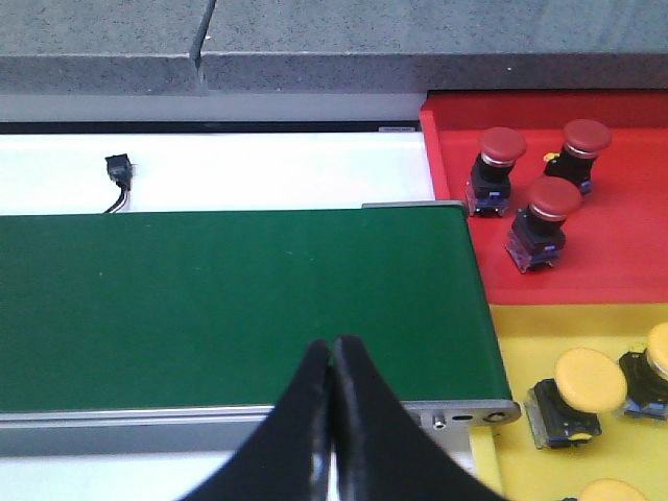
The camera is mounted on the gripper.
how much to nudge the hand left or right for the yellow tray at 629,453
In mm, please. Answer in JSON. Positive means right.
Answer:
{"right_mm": 188}
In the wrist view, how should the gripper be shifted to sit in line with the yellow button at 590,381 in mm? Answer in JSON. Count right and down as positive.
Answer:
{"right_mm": 139, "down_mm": 103}
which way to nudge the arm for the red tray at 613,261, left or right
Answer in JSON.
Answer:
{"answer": "right"}
